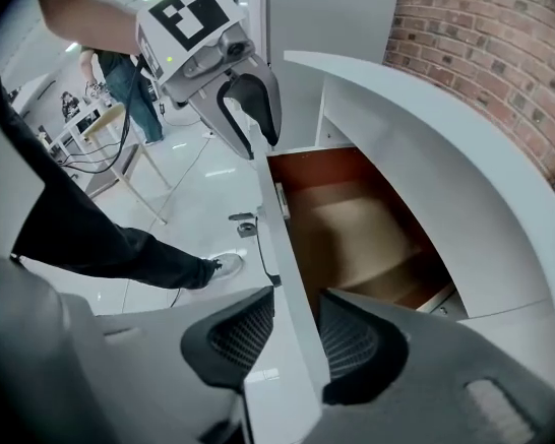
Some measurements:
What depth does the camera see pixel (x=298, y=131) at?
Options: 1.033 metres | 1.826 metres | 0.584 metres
0.584 metres
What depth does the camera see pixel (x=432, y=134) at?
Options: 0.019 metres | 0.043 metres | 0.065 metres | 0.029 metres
0.065 metres
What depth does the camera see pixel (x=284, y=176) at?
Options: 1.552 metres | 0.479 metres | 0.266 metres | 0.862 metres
0.266 metres
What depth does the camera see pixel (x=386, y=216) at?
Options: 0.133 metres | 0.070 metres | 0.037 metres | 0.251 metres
0.251 metres
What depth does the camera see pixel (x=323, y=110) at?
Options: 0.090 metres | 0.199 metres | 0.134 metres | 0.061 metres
0.199 metres
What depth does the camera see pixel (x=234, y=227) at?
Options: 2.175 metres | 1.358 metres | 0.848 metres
0.848 metres
